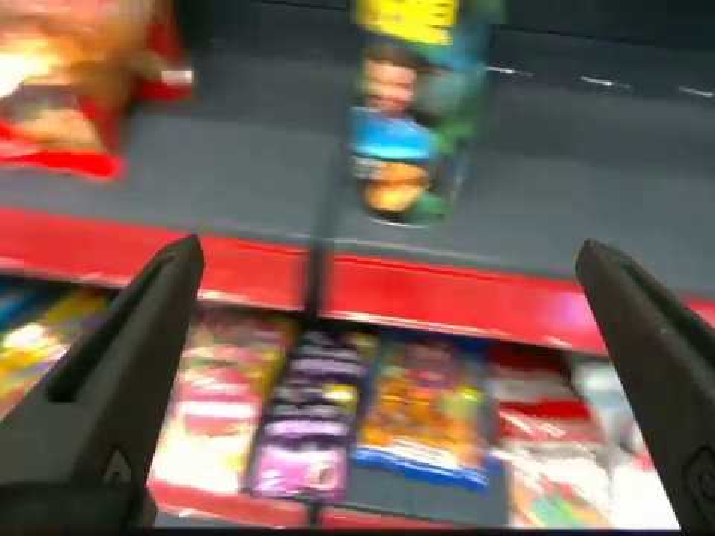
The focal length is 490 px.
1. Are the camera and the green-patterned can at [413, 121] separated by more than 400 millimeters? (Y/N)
N.
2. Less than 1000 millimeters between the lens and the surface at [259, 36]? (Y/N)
Y.
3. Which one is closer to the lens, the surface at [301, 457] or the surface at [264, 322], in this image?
The surface at [301, 457].
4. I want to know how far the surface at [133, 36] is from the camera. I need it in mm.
394 millimeters.
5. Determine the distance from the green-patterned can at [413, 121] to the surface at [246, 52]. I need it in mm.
339 millimeters.
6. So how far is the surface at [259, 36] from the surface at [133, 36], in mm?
163 millimeters.
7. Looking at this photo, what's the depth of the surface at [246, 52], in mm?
532 millimeters.
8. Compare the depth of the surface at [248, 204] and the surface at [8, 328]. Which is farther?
The surface at [8, 328].
